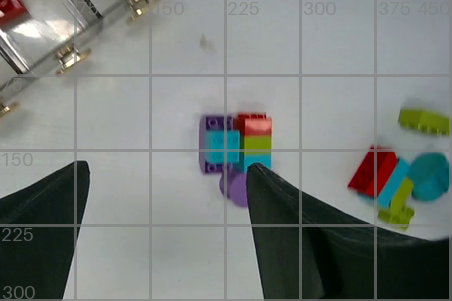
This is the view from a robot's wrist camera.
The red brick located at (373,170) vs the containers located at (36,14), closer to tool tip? the containers
